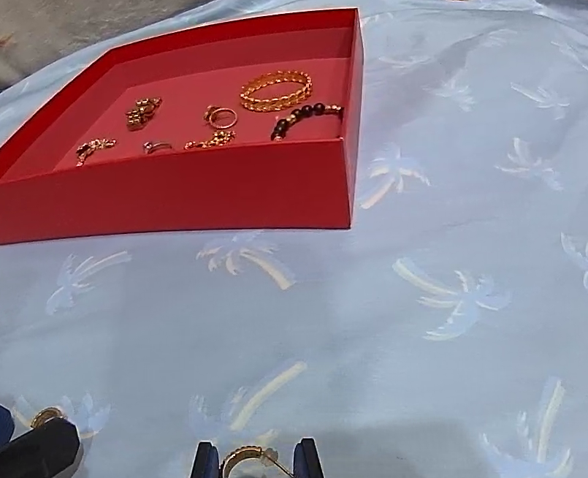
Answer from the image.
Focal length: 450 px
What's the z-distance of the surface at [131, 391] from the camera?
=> 16.4 centimetres
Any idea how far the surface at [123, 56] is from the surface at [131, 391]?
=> 36.9 centimetres
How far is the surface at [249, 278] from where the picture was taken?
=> 20.4 centimetres
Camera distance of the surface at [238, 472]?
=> 13.3 centimetres
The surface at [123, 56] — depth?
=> 41.3 centimetres
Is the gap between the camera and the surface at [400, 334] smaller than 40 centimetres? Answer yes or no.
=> yes
